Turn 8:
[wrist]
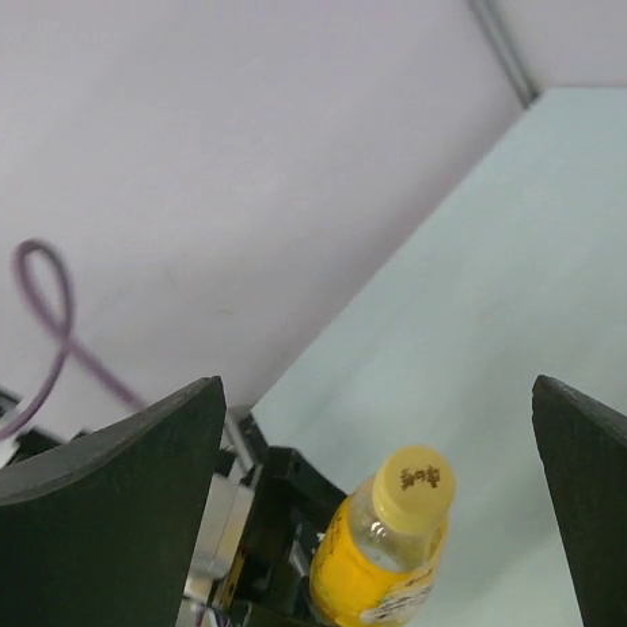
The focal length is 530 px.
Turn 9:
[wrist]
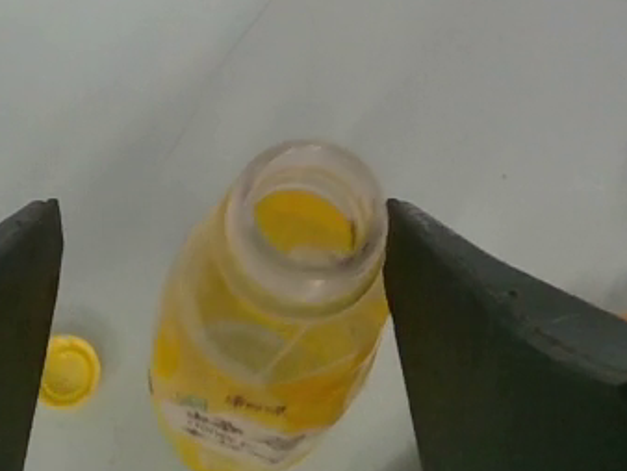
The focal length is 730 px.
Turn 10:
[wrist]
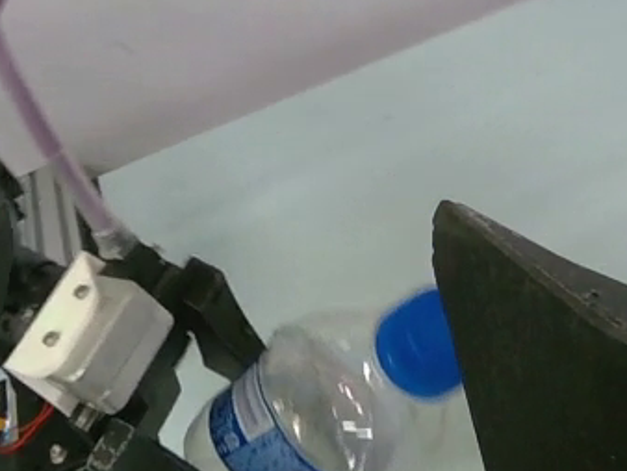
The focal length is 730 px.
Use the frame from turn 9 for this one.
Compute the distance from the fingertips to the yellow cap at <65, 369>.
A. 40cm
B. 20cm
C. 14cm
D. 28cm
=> B
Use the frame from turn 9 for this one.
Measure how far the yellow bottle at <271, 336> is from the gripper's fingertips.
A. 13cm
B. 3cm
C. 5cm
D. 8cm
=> B
